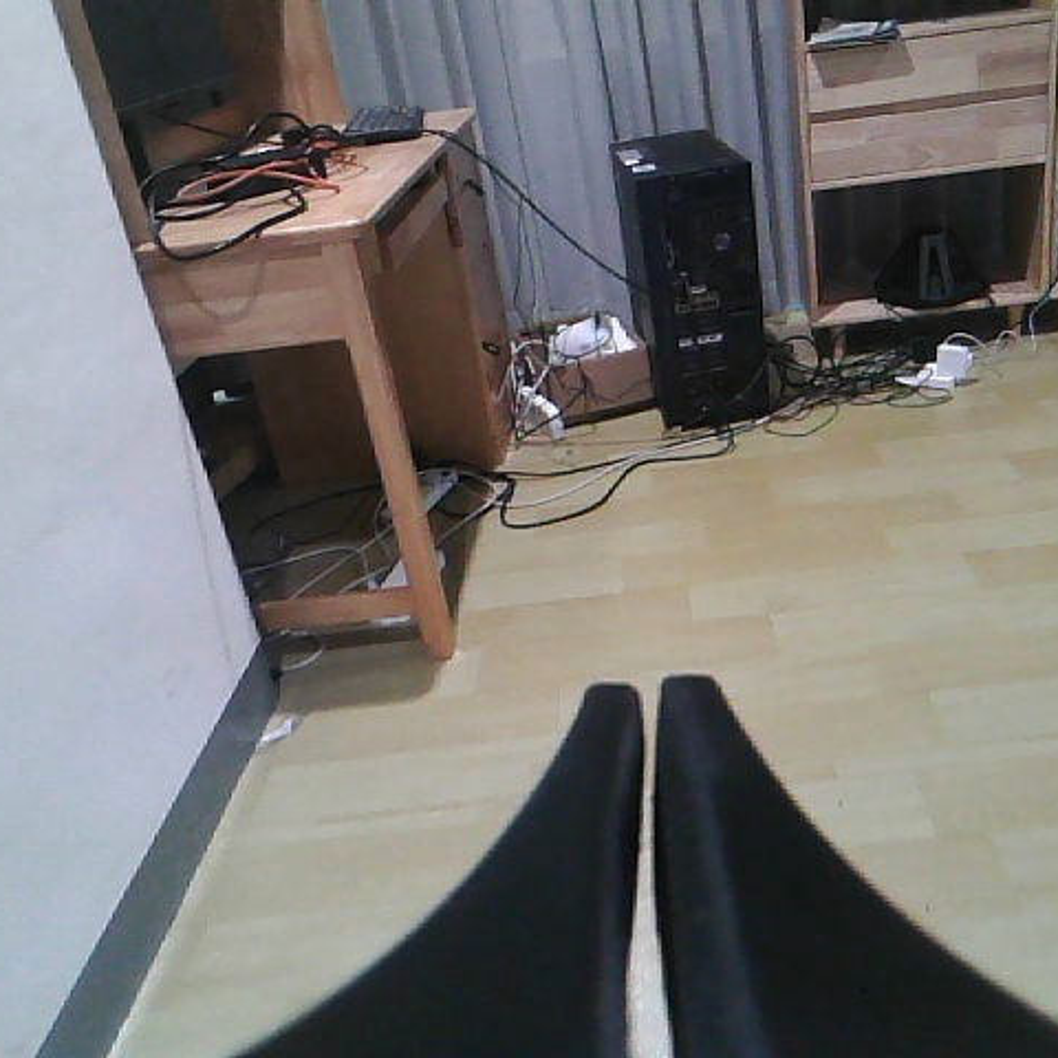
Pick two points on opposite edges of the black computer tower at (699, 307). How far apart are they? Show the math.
Actual size ≈ 70.3 cm
Edge pixels: (678, 133), (714, 423)
Size in pixels = √((714 − 678)² + (423 − 133)²) = 292 px
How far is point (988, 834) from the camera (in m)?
1.325
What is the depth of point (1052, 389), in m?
2.516
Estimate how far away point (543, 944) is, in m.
0.070
